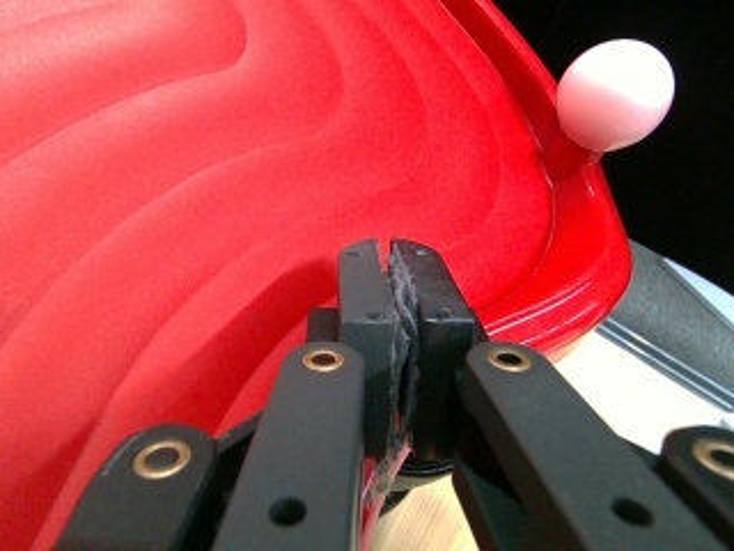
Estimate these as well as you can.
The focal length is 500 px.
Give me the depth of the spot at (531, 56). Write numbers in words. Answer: seven inches
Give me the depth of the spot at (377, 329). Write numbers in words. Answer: three inches
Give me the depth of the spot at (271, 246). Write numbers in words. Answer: five inches
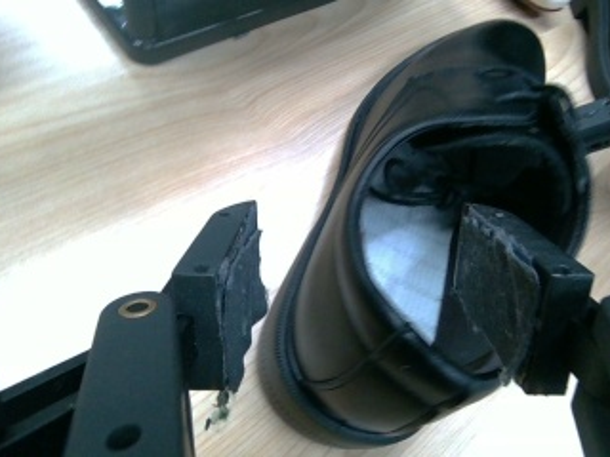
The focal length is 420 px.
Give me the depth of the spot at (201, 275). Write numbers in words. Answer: three inches
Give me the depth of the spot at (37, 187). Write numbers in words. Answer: eight inches
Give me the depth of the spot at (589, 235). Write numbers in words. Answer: eleven inches
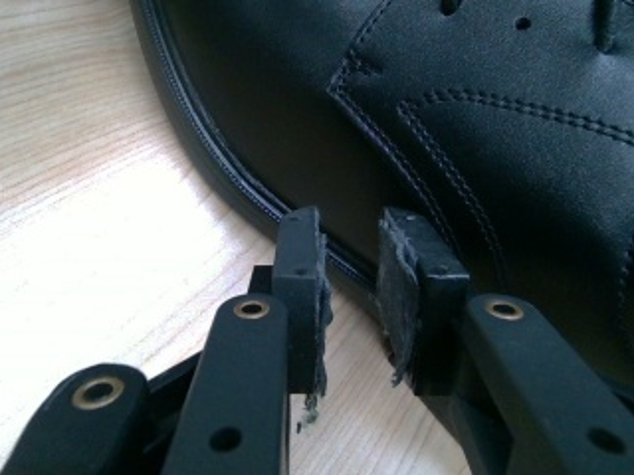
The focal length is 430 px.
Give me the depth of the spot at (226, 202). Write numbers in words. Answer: six inches
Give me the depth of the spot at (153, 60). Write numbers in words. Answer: five inches
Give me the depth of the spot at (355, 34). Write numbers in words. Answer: four inches
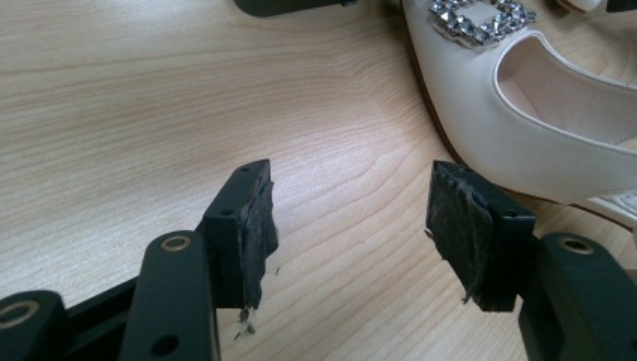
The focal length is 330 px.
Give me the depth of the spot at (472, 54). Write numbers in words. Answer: six inches
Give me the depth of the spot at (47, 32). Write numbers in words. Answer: five inches
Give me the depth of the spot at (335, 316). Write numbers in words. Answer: five inches
